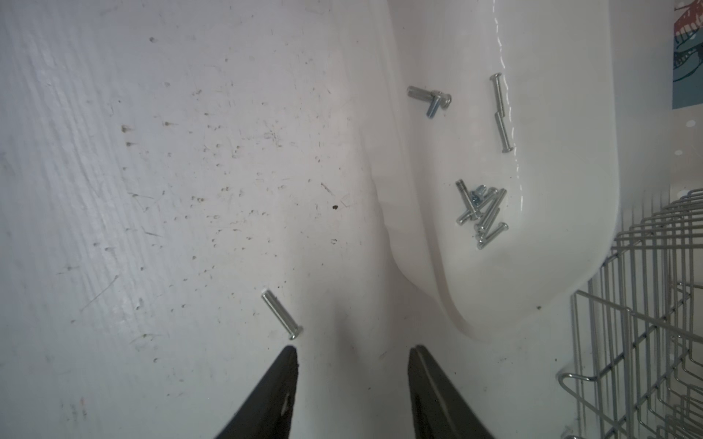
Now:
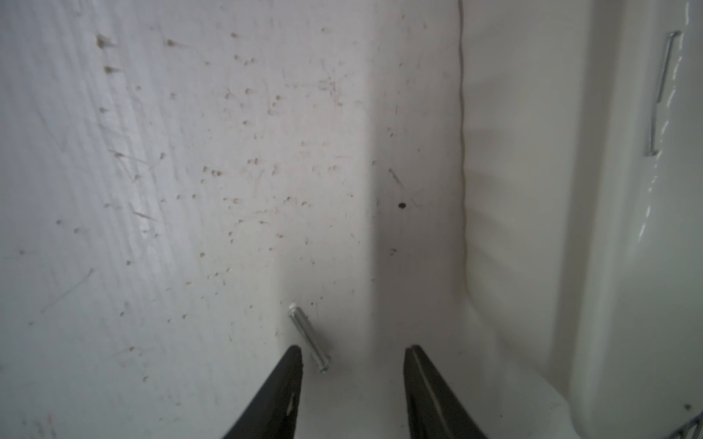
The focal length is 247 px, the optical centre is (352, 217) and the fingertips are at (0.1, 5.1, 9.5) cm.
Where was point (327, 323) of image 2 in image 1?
[292, 301]
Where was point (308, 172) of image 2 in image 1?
[263, 191]
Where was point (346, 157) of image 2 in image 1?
[289, 179]
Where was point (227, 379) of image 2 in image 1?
[218, 355]
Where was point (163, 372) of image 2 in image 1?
[169, 353]
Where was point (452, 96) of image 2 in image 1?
[355, 131]
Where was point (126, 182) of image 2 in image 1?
[140, 212]
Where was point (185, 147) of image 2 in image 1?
[178, 185]
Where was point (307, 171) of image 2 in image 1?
[263, 191]
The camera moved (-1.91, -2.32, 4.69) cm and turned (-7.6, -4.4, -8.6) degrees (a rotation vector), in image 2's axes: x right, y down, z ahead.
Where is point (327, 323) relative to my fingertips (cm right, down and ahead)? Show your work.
Match in image 1: (292, 301)
Lens distortion: small
Corrected for the turn = (292, 301) rotated by (7.6, 4.4, 8.6) degrees = (304, 257)
Shift in y = 257 - 323 = -66 px
Pixels from centre = 257 - 217 = 40 px
Depth = (focal length * move down - pixels from centre * move ahead) / shift = (247 * (-2.32) - 40 * 4.69) / (-66) = (-573.04 - 187.6) / (-66) = -760.64 / (-66) = 11.5 cm
Right of the camera ≈ -1.1 cm
Down from the camera ≈ 4.6 cm
Offset = (right, down, depth) - fingertips = (-1.1, 4.6, 11.5) - (0.1, 5.1, 9.5) = (-1.2, -0.5, 2.0) cm
If I closed now, would that point be between the fingertips? no
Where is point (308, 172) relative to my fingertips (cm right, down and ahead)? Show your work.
Match in image 1: (263, 191)
Lens distortion: small
Corrected for the turn = (263, 191) rotated by (7.6, 4.4, 8.6) degrees = (289, 147)
Shift in y = 147 - 172 = -25 px
Pixels from centre = 147 - 217 = -70 px
Depth = (focal length * move down - pixels from centre * move ahead) / shift = (247 * (-2.32) - (-70) * 4.69) / (-25) = (-573.04 - (-328.3)) / (-25) = -244.74 / (-25) = 9.8 cm
Right of the camera = (x - centre x) * depth / focal length = (308 - 352) * 9.8 / 247 = -1.7 cm
Down from the camera = (y - centre y) * depth / focal length = (172 - 217) * 9.8 / 247 = -1.8 cm
Offset = (right, down, depth) - fingertips = (-1.7, -1.8, 9.8) - (0.1, 5.1, 9.5) = (-1.8, -6.9, 0.3) cm
If I closed now, would that point be between the fingertips? no
